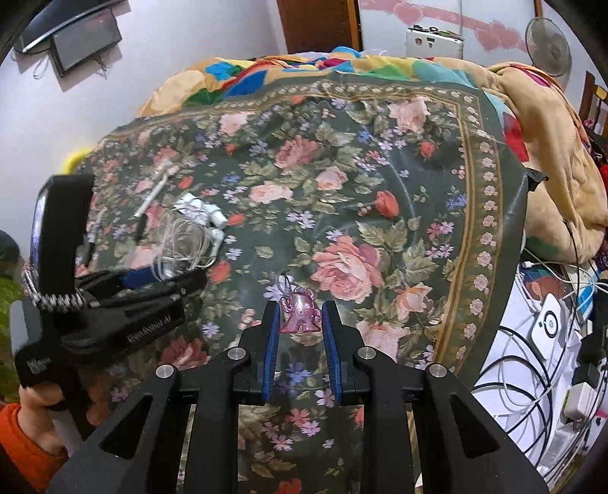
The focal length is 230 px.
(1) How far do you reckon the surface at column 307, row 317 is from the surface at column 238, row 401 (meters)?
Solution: 0.066m.
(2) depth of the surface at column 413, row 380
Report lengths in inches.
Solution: 2.4in.
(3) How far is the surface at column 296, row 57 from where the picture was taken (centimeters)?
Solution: 70.1cm.
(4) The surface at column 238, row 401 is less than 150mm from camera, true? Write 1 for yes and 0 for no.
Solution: 1
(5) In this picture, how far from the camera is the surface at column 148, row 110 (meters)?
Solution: 0.485m.
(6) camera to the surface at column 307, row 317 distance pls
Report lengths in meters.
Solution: 0.121m.
